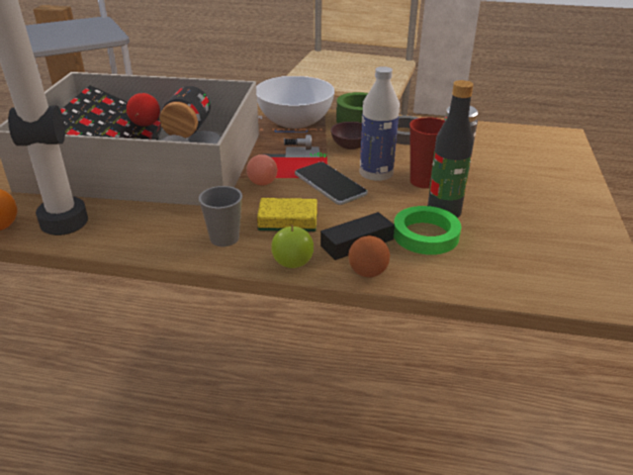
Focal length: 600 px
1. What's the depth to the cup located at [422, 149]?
The cup located at [422, 149] is at a depth of 1065 millimeters.
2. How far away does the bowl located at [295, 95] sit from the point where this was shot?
In this image, the depth of the bowl located at [295, 95] is roughly 1402 millimeters.
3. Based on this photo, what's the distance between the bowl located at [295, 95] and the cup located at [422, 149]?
Straight-line distance, the bowl located at [295, 95] to the cup located at [422, 149]: 449 millimeters.
